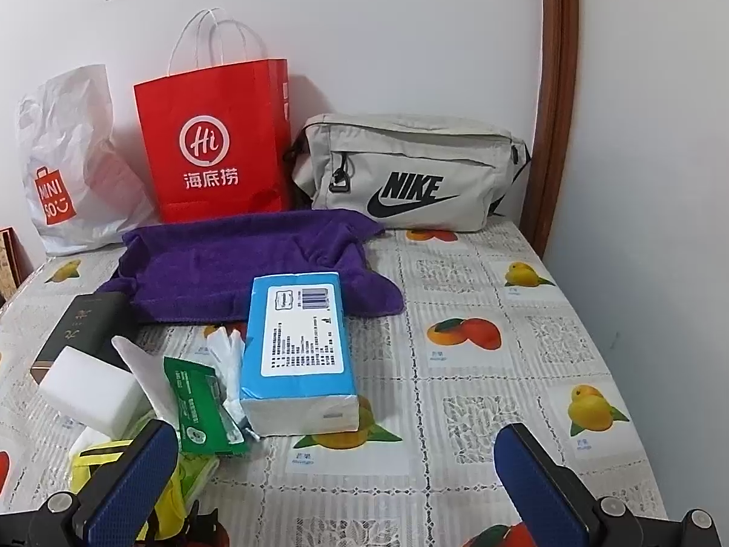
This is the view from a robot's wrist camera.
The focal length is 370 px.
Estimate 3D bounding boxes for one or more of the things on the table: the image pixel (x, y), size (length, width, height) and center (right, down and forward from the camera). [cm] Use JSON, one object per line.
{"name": "blue and white box", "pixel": [297, 378], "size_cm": [15.0, 8.7, 6.1], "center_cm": [-6.0, 7.2, 32.8]}

